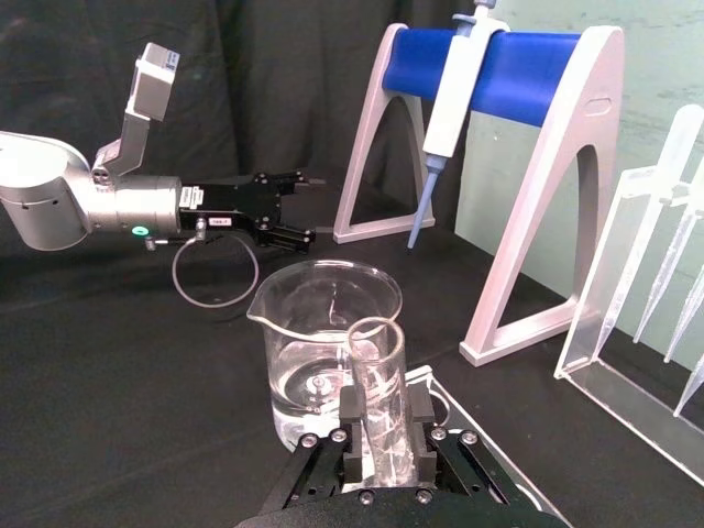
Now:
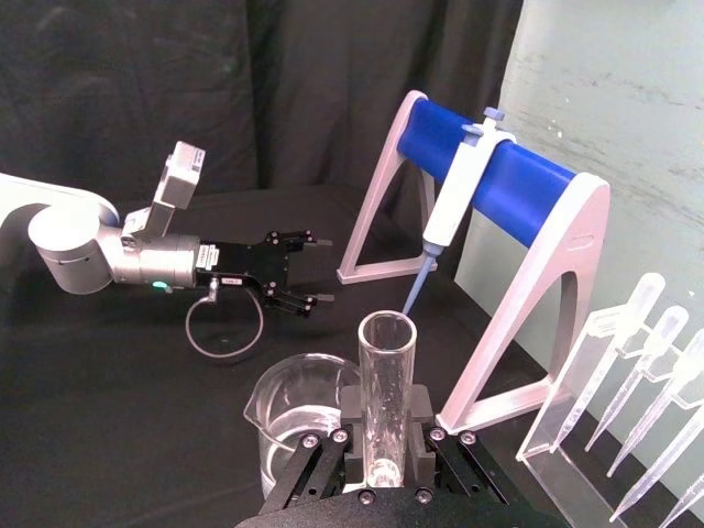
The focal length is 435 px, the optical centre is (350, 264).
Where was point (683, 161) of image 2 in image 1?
[671, 82]
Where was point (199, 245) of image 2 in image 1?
[181, 186]
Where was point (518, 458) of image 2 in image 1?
[557, 375]
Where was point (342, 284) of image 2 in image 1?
[338, 243]
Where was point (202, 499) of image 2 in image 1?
[207, 448]
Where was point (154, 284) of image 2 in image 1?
[134, 230]
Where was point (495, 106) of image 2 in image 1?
hidden
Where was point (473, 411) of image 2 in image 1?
[498, 335]
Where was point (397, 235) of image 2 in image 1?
[388, 203]
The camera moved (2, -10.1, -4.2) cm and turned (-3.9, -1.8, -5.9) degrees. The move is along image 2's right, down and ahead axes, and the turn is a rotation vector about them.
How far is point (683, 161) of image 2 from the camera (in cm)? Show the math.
In image 1: (671, 82)
Lens distortion: small
Without the rotation = (671, 82) rotated by (3.9, 1.8, 5.9) degrees = (722, 78)
Parallax in y = 78 − 161 = -83 px
Pixels from centre = 78 − 264 = -186 px
Depth = (focal length × move down − pixels from centre × move ahead) ÷ parallax = (435 × (-10.1) − (-186) × (-4.2)) ÷ (-83) = (-4393.5 − 781.2) ÷ (-83) = -5174.7 ÷ (-83) = 62.3 cm
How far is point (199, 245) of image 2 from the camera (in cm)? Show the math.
In image 1: (181, 186)
Lens distortion: small
Without the rotation = (181, 186) rotated by (3.9, 1.8, 5.9) degrees = (204, 140)
Parallax in y = 140 − 245 = -105 px
Pixels from centre = 140 − 264 = -124 px
Depth = (focal length × move down − pixels from centre × move ahead) ÷ parallax = (435 × (-10.1) − (-124) × (-4.2)) ÷ (-105) = (-4393.5 − 520.8) ÷ (-105) = -4914.3 ÷ (-105) = 46.8 cm
